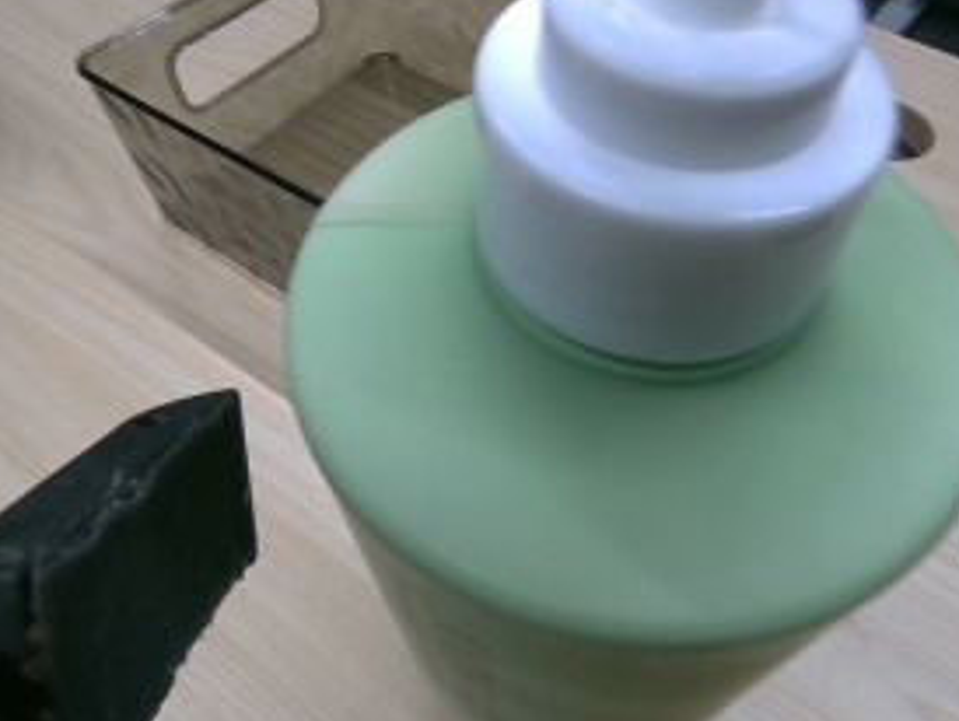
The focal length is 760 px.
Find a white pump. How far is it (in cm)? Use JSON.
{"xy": [684, 92], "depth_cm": 5.4}
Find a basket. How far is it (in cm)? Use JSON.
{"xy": [250, 197], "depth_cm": 26.3}
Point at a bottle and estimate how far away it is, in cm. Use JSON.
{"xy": [642, 348], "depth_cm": 7.2}
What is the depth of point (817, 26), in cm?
5.6
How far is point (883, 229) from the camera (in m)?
0.089
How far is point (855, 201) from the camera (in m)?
0.061
